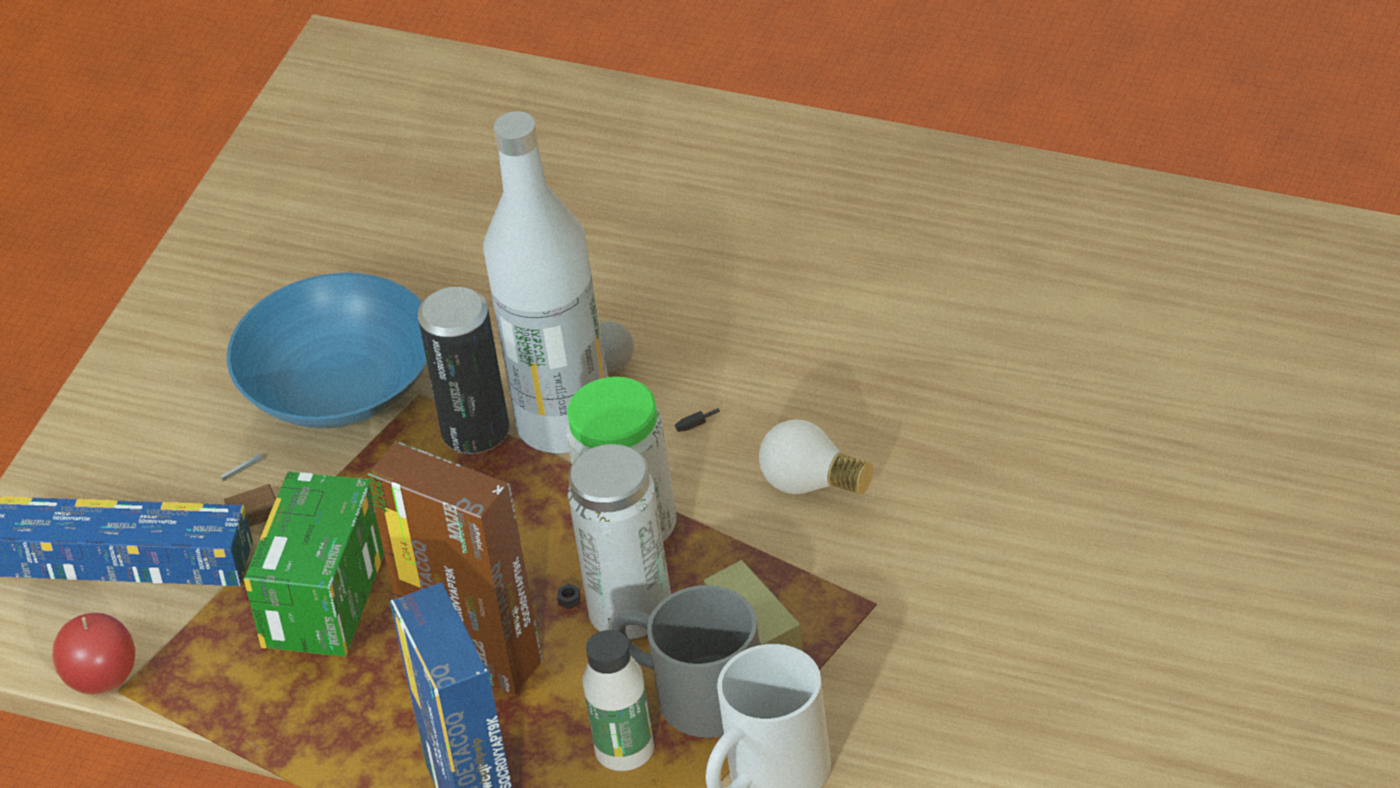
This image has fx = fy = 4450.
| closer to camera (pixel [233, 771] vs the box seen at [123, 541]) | The box seen at [123, 541] |
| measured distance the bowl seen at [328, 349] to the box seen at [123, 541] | 0.27 metres |
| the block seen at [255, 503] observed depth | 3.38 metres |
